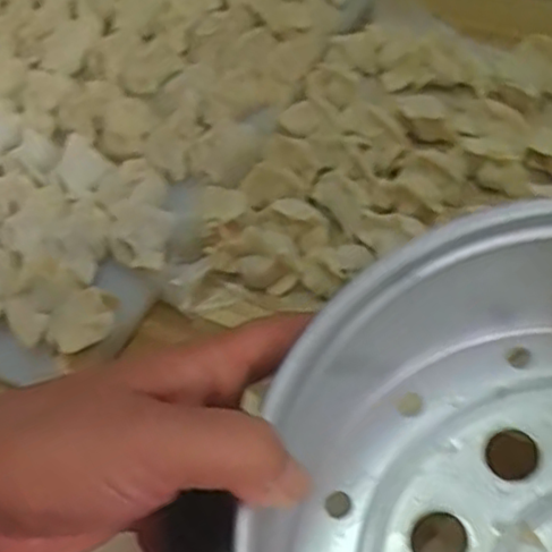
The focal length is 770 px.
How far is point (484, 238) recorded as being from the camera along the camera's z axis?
292mm

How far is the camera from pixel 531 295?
0.352m

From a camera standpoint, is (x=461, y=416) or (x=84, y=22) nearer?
(x=461, y=416)

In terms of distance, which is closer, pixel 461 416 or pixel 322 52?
pixel 461 416

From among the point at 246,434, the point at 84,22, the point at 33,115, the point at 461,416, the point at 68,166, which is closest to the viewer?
the point at 246,434

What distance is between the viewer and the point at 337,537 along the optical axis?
0.307m

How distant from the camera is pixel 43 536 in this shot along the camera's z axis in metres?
0.229

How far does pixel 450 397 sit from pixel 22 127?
0.326 m

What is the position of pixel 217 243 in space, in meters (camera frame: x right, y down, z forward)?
(-0.033, -0.018, 0.446)

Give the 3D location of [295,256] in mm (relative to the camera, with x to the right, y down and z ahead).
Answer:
(12, -10, 434)

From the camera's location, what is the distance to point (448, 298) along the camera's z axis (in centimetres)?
34.4

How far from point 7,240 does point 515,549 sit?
1.029 feet

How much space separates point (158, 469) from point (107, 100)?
0.343 m

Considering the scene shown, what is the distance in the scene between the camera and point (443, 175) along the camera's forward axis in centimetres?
45.6

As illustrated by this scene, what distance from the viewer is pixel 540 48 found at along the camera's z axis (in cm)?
51.7

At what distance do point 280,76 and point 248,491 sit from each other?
13.98 inches

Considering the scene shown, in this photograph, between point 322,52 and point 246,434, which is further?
point 322,52

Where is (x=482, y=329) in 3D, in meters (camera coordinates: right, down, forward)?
(0.096, 0.025, 0.352)

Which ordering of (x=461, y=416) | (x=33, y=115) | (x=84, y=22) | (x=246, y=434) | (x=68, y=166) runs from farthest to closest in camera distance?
(x=84, y=22), (x=33, y=115), (x=68, y=166), (x=461, y=416), (x=246, y=434)

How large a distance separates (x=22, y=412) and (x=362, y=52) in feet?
1.294

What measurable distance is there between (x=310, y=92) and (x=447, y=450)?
10.64 inches

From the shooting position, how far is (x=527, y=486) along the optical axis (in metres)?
0.312

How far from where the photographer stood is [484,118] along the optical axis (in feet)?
1.616
